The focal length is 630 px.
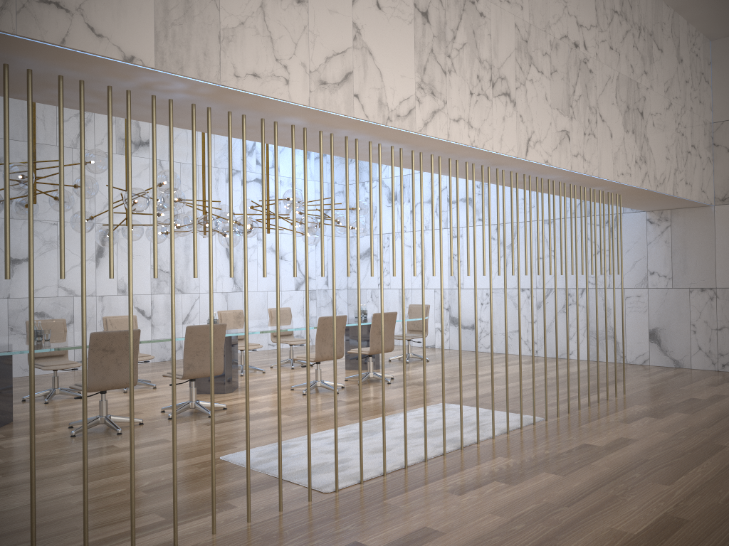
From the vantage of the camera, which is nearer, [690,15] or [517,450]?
[517,450]

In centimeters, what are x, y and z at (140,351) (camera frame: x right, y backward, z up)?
(-404, -1139, -142)

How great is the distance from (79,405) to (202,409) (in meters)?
1.79

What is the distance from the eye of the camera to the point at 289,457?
509cm

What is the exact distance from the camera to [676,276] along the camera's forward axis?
9910mm

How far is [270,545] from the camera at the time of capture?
3436 millimetres

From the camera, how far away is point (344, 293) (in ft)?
49.4

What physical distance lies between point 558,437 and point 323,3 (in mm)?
4127

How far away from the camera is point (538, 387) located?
8279mm

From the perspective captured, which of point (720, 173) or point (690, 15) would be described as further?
point (720, 173)

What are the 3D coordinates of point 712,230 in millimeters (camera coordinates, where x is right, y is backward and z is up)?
(5261, -9550, 641)

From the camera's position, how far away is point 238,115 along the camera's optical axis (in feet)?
13.2

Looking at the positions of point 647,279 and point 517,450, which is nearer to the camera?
point 517,450

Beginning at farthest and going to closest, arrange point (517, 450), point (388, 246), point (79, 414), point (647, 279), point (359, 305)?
1. point (388, 246)
2. point (647, 279)
3. point (79, 414)
4. point (517, 450)
5. point (359, 305)

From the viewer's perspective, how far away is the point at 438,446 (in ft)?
17.6

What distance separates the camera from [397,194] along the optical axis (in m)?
14.0

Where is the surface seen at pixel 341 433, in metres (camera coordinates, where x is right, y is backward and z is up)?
(-0.21, -5.86, -1.49)

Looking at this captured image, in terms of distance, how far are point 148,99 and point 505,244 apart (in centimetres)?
345

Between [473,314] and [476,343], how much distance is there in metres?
7.19

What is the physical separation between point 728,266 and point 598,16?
4.74 metres

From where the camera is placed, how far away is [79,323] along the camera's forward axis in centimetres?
1064

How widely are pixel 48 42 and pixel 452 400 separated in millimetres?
5887

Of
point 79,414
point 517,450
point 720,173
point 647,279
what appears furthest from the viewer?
point 647,279
